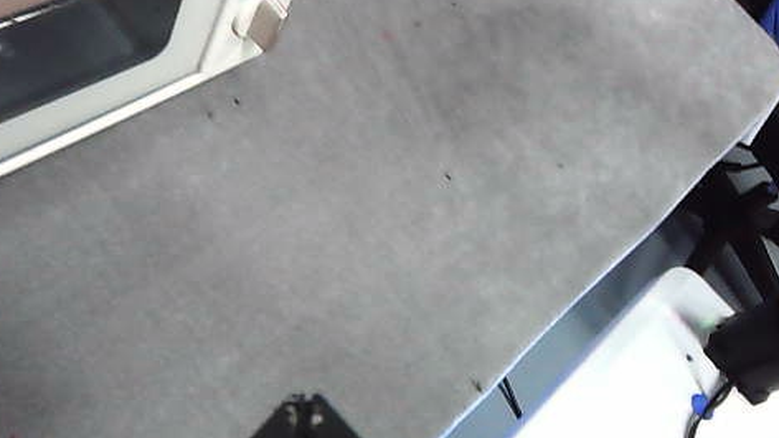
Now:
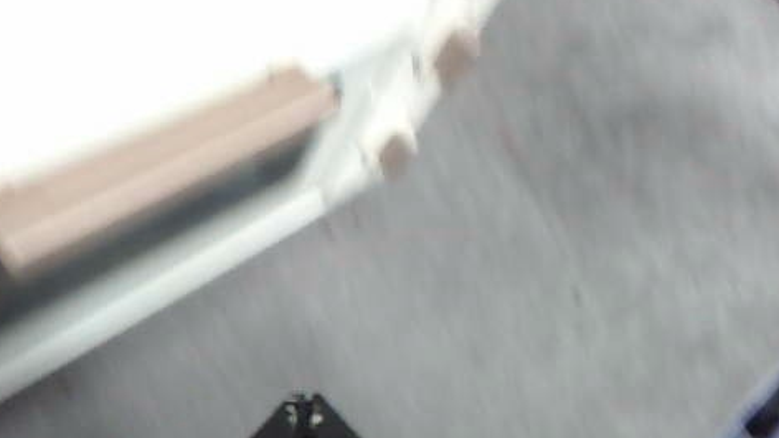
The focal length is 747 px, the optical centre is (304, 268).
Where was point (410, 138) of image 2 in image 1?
[279, 1]
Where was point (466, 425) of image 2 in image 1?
[338, 286]
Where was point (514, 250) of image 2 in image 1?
[390, 134]
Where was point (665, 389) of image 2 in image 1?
[526, 258]
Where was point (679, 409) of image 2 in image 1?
[538, 275]
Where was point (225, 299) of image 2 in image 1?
[104, 169]
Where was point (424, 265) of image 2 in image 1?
[303, 144]
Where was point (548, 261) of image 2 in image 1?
[423, 145]
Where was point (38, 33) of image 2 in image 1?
out of view
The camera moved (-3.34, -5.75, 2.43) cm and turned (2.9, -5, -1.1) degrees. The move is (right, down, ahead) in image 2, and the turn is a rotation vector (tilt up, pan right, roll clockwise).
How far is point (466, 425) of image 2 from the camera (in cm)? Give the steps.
Same point in image 1: (338, 286)
Lens distortion: small
Without the rotation = (338, 286) rotated by (-2.9, 5, 1.1) degrees = (403, 326)
Shift in y = 326 - 425 = -99 px
Pixels from centre = 326 - 268 = 58 px
Depth = (focal length · move down - pixels from centre · move ahead) / shift = (747 · (-5.75) - 58 · 2.43) / (-99) = (-4295.25 - 140.94) / (-99) = -4436.19 / (-99) = 44.8 cm
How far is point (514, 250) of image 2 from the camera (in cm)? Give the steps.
Same point in image 1: (390, 134)
Lens distortion: small
Without the rotation = (390, 134) rotated by (-2.9, 5, 1.1) degrees = (458, 173)
Shift in y = 173 - 250 = -77 px
Pixels from centre = 173 - 268 = -95 px
Depth = (focal length · move down - pixels from centre · move ahead) / shift = (747 · (-5.75) - (-95) · 2.43) / (-77) = (-4295.25 - (-230.85)) / (-77) = -4064.4 / (-77) = 52.8 cm
